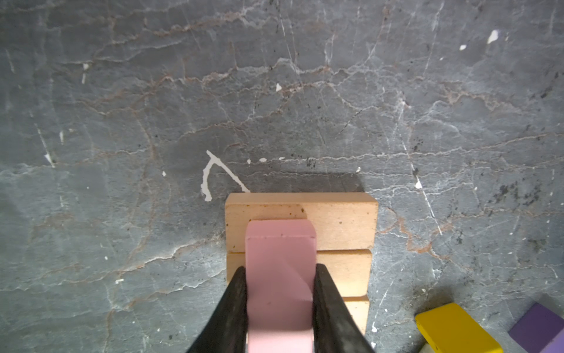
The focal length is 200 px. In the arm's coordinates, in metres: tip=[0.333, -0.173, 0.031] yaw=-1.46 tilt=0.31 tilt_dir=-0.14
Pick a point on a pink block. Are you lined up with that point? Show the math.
Pink block: pixel (280, 244)
Where the gripper would land: (279, 281)
Offset right in the image: about 0.000 m
Offset up in the image: about 0.023 m
Image right, in the arm's axes = (cos(yaw), sin(yaw)) = (cos(-1.46), sin(-1.46)) = (0.111, -0.994)
Image up, in the arm's axes = (-sin(yaw), cos(yaw)) = (0.994, 0.111)
Move = offset right * image right + offset up * image up = 0.000 * (0.111, -0.994) + 0.023 * (0.994, 0.111) = (0.023, 0.003) m
Goal = tip + move = (0.333, -0.173) + (0.023, 0.003) = (0.356, -0.170) m
Length of the move = sqrt(0.023^2 + 0.003^2) = 0.023 m
Lined up (within 0.02 m)? 0.023 >= 0.02, so no
